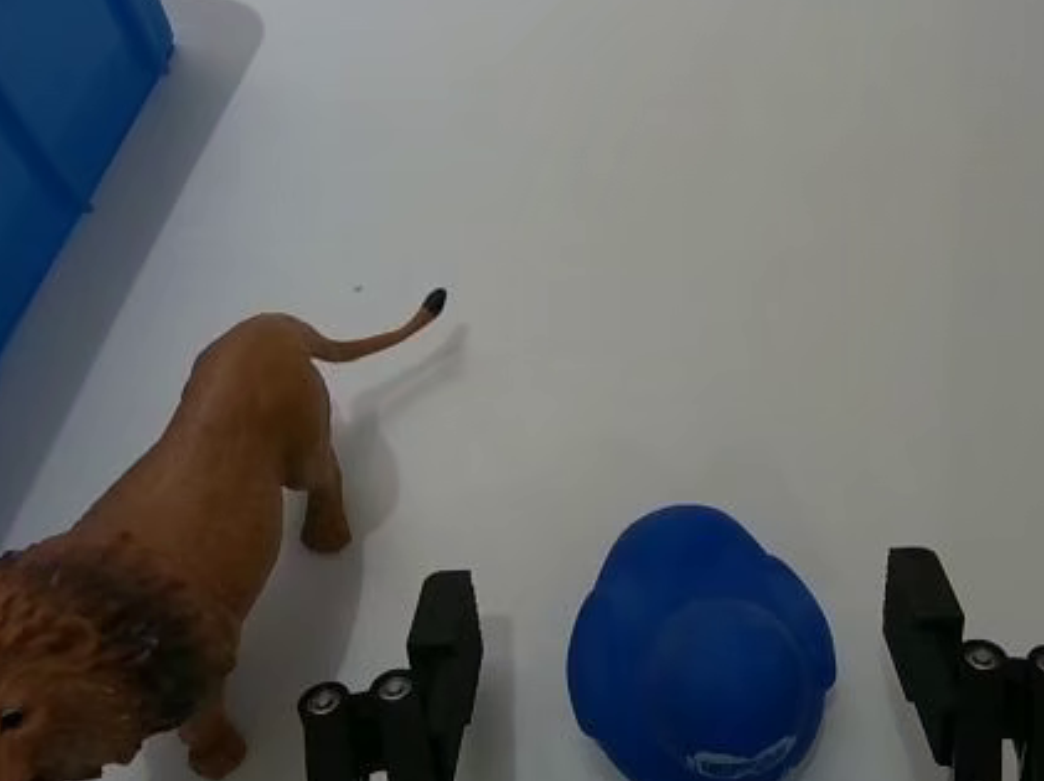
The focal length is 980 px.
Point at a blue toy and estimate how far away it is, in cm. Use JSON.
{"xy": [703, 670], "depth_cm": 15.0}
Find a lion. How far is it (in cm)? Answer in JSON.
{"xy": [187, 541], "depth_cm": 14.3}
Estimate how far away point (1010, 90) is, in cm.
27.6
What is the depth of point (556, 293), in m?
0.229
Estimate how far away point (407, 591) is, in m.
0.191
